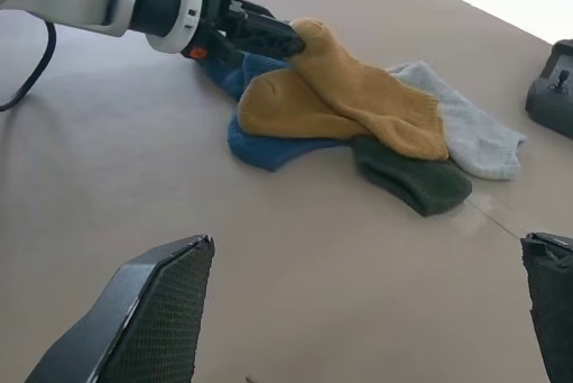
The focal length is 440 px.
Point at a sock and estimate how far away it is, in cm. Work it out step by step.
Pixel: (432, 185)
Endpoints: (357, 137), (458, 204)
Apparent size = √((458 - 357)² + (204 - 137)²) = 121 px
Real size ≈ 9.1 cm
Depth = focal length · real size / apparent size = 440 · 9.1 / 121 = 33.1 cm
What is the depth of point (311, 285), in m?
0.25
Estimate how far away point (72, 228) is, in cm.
25.4
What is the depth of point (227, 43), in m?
0.32
